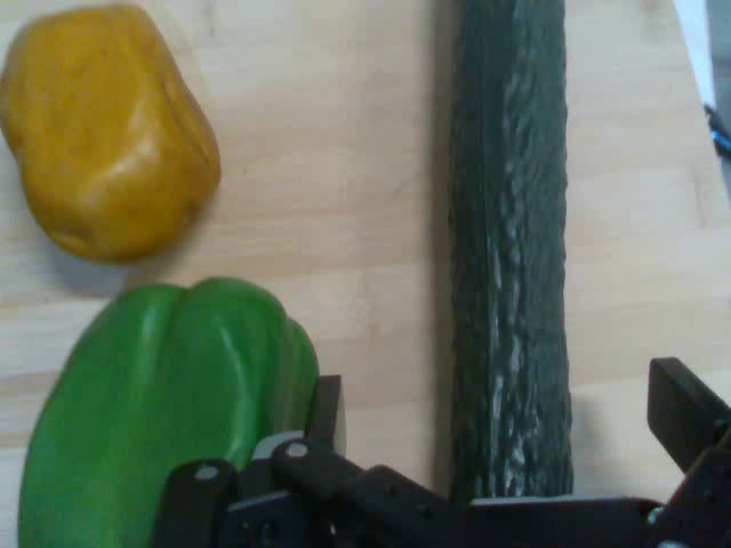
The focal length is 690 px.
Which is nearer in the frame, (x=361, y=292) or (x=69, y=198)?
(x=69, y=198)

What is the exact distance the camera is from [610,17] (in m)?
0.286

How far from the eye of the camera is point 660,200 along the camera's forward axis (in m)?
0.261

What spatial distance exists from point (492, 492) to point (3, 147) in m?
0.225

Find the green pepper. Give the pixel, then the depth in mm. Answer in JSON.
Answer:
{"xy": [161, 412], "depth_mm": 179}

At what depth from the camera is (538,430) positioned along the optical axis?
0.194m

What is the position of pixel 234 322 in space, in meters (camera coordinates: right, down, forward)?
(-0.035, 0.013, 0.183)

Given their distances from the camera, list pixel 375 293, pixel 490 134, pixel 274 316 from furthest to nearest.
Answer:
pixel 375 293
pixel 490 134
pixel 274 316

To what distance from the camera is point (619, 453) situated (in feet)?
0.767

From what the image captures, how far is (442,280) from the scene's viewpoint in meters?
0.254

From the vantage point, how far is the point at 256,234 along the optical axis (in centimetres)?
26.1

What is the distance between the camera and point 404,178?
0.877 ft

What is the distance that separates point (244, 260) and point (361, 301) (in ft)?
0.153

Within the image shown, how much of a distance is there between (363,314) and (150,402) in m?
0.091

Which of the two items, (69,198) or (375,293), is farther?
(375,293)

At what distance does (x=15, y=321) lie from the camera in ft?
0.827

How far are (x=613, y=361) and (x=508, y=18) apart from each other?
122 millimetres

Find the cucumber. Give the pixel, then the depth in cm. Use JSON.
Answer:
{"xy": [511, 252], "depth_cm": 20.9}

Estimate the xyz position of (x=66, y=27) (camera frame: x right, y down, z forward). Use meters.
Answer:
(-0.097, -0.080, 0.226)
